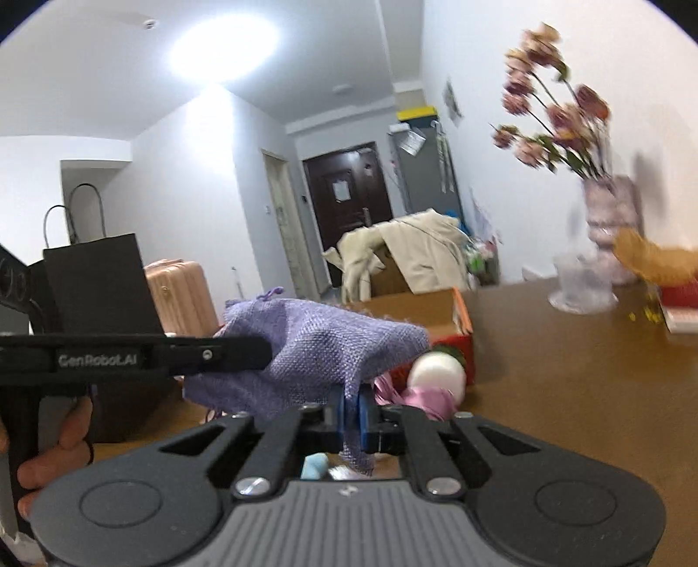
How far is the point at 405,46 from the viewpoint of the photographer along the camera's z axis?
2.264m

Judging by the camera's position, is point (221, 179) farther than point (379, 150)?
No

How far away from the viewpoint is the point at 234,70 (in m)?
2.295

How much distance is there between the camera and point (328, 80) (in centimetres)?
307.9

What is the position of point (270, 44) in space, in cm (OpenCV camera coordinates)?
(-70.1, -235.7, 203.3)

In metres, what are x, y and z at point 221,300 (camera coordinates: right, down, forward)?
(-1.326, -0.144, 3.154)

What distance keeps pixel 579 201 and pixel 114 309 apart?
1.225m

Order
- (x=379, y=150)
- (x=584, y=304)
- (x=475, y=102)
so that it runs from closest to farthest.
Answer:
(x=584, y=304)
(x=475, y=102)
(x=379, y=150)

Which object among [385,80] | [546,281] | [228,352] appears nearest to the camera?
[228,352]

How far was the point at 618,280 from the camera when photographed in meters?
0.536

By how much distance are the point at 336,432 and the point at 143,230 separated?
12.759 ft

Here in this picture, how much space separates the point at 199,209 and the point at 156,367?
324.6 cm

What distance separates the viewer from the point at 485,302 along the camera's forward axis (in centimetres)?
66.1

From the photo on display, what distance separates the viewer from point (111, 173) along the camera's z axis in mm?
2875

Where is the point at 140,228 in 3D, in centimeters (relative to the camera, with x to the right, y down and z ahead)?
(-238.8, -97.7, 303.5)

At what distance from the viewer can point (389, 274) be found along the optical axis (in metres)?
1.322

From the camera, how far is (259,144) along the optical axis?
11.017ft

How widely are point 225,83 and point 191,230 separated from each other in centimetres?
159.0

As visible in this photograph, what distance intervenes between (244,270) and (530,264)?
2515 millimetres

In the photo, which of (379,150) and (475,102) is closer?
(475,102)

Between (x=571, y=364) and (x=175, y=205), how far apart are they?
3538mm

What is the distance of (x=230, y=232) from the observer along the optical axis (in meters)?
2.927

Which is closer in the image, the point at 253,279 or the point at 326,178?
the point at 253,279
